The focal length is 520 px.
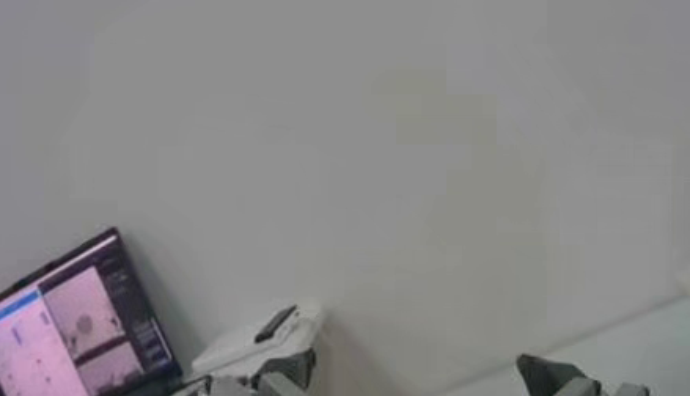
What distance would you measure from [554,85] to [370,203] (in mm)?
281

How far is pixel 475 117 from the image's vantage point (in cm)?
65.5

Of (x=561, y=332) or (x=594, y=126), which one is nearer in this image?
(x=594, y=126)

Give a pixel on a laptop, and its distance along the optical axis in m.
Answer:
(58, 344), 0.860 m

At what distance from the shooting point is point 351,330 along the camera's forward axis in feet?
2.51

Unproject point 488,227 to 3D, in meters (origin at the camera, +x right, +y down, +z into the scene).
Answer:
(0.193, 0.039, 0.680)

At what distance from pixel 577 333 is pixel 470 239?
0.20m

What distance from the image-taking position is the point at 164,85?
0.75 m

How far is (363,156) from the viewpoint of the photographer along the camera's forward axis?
0.70 metres

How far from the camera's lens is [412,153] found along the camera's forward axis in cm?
68.5

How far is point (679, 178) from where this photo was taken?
608mm

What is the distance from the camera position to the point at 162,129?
30.19 inches

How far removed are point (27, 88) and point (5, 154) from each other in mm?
113

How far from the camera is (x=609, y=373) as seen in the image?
0.58 m

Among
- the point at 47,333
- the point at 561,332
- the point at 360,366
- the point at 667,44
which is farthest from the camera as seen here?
the point at 47,333

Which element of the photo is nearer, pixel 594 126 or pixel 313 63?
pixel 594 126

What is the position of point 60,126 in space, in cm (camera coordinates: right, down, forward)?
(-41.2, -10.2, 80.7)

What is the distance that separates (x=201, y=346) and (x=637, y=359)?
0.64 metres
